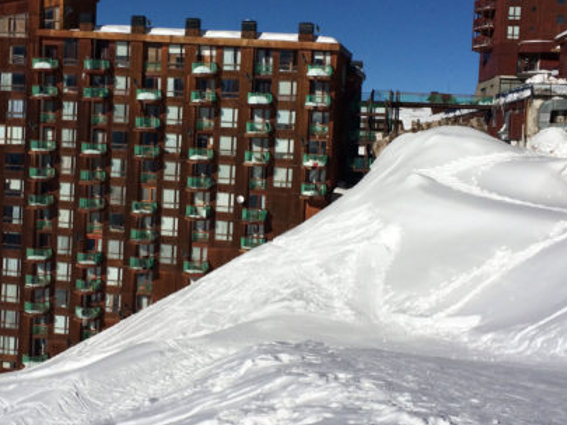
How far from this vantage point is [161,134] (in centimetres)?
5819

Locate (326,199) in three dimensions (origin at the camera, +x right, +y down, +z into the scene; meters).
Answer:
(3.86, -1.22, 60.17)

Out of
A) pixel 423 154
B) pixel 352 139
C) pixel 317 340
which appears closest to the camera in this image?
pixel 317 340

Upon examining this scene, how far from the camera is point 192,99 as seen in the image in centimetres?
5706

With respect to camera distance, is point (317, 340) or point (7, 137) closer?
point (317, 340)

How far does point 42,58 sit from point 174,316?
95.2 feet

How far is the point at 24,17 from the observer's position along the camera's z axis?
5698cm

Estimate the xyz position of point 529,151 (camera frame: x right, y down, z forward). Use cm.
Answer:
(1999, -500, 5539)

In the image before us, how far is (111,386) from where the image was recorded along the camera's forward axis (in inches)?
1088

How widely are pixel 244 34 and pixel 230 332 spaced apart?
33.3 m

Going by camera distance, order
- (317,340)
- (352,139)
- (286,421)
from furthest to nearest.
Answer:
(352,139) > (317,340) > (286,421)

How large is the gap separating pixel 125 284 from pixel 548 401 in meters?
46.1

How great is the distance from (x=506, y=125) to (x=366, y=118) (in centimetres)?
1565

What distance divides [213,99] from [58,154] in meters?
14.9

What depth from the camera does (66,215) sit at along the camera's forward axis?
58.9 meters

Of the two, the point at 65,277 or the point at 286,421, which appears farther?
the point at 65,277

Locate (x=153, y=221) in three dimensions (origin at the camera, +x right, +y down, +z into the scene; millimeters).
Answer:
(-11807, 818, 59027)

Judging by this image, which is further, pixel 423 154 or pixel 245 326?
pixel 423 154

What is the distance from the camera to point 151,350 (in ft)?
102

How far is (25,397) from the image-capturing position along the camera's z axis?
1176 inches

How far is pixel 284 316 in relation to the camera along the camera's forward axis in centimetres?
3449

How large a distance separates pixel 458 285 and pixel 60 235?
37961 millimetres

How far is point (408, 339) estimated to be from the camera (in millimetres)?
30516
